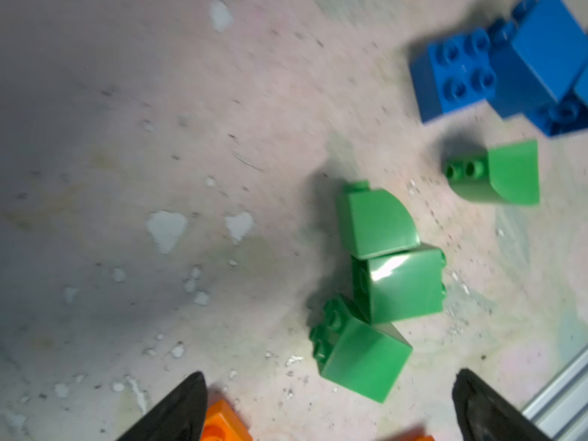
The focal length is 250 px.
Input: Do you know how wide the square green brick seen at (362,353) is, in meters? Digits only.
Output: 0.032
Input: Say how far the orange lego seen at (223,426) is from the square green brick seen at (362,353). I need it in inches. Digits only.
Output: 3.4
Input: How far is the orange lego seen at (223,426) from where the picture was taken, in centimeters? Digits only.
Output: 13.7
